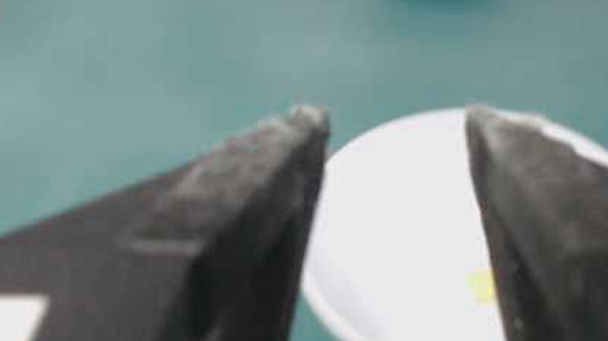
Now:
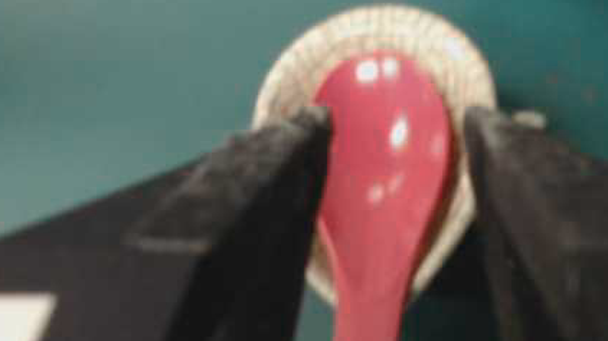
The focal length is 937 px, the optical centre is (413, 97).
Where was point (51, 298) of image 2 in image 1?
on the gripper
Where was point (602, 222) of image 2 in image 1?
on the gripper
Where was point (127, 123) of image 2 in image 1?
out of view
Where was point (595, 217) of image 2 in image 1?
on the gripper
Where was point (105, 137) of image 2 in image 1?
out of view
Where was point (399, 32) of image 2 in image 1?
out of view
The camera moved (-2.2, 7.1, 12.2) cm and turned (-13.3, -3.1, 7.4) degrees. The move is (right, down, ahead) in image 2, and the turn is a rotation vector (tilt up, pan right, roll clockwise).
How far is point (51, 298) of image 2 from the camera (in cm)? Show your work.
Match in image 1: it moves with the camera, so can't triangulate
Estimated depth ≈ 8.1 cm
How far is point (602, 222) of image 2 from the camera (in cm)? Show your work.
Match in image 1: it moves with the camera, so can't triangulate
Estimated depth ≈ 9.8 cm
